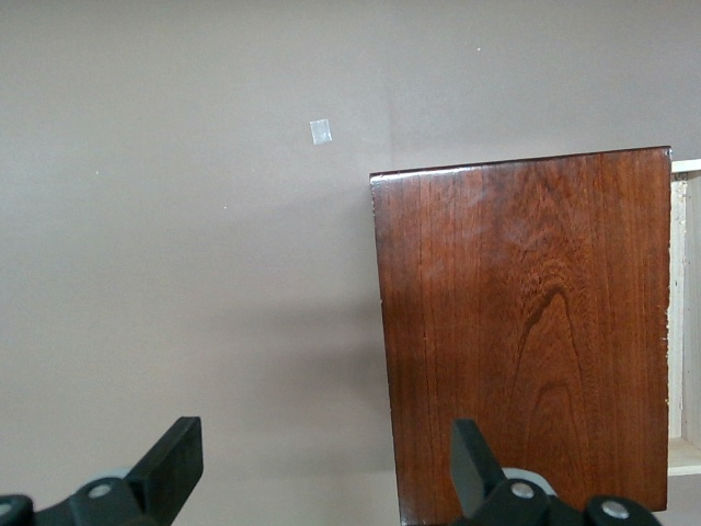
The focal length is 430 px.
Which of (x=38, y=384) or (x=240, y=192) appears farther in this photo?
(x=38, y=384)

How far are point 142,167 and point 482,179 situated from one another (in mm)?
457

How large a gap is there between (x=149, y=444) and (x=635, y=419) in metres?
0.63

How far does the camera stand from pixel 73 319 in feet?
2.01

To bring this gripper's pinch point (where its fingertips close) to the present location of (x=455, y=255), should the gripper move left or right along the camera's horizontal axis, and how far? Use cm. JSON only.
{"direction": "right", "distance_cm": 9.9}

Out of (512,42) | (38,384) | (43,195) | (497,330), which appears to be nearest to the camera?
(497,330)

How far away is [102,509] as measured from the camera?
100 millimetres

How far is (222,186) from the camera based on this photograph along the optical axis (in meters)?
0.58

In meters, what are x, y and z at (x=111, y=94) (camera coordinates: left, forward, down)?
(0.326, 0.564, -0.232)

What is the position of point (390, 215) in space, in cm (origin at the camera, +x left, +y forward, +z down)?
(-3.2, 37.0, -4.6)

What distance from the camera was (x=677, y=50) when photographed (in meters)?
0.54

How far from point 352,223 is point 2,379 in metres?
0.57

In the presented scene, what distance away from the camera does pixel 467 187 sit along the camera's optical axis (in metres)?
0.36

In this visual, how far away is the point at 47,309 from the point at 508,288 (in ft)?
2.07

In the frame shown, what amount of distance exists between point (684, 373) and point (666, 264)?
0.20 meters

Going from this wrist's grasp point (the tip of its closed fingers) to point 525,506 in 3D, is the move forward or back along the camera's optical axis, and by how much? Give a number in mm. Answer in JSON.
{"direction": "back", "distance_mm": 67}

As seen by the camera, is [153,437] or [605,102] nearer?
[605,102]

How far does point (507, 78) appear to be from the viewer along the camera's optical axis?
0.55 meters

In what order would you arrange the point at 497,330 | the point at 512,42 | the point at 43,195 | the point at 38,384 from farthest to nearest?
the point at 38,384 > the point at 43,195 > the point at 512,42 > the point at 497,330

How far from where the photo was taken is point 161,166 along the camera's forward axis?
1.891ft

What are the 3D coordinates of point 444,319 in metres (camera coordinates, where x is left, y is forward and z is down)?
(-0.081, 0.381, 0.046)

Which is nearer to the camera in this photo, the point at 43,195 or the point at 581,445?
the point at 581,445

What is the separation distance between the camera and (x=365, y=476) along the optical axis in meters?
0.63

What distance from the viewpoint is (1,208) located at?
592mm

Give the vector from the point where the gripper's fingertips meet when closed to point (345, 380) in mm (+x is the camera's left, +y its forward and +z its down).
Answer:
(2, 448, 101)

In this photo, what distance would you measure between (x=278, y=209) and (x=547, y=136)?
371mm

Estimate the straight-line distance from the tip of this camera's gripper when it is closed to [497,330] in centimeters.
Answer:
25.8
